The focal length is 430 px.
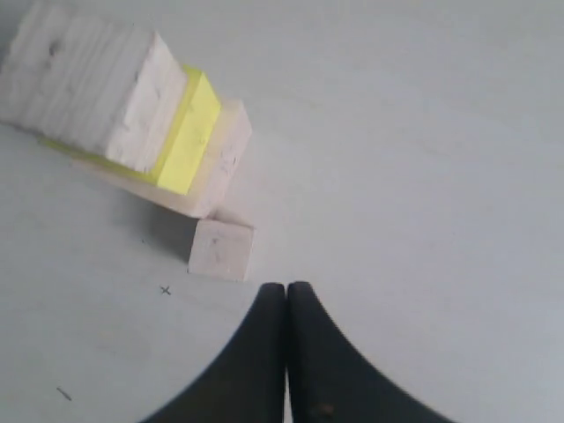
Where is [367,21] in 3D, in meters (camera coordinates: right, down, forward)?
(0.069, -0.136, 0.345)

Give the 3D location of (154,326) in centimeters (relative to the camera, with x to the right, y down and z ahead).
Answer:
(-9.4, 9.9, 32.6)

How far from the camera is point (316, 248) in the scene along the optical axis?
0.328 m

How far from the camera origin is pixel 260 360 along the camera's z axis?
0.258 ft

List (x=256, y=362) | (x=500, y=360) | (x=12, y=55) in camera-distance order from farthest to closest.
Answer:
(x=500, y=360)
(x=12, y=55)
(x=256, y=362)

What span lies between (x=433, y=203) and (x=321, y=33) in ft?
0.521

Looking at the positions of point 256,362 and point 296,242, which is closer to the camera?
point 256,362

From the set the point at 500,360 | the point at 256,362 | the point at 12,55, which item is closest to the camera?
the point at 256,362

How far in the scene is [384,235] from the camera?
1.075ft

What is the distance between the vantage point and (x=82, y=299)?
0.330 meters

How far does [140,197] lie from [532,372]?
315 millimetres

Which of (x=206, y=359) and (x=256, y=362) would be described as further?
(x=206, y=359)

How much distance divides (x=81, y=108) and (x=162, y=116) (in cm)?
4.0

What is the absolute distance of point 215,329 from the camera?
0.324 metres

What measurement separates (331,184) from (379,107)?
71 mm

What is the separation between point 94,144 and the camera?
5.85 inches

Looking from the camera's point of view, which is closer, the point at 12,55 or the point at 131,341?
the point at 12,55

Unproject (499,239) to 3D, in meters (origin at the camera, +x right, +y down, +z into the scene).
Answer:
(0.162, 0.033, 0.325)

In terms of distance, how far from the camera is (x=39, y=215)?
0.338 meters

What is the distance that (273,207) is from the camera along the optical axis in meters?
0.333

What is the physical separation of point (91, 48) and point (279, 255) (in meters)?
0.210

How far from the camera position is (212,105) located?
0.791ft

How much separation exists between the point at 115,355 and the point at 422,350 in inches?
8.90
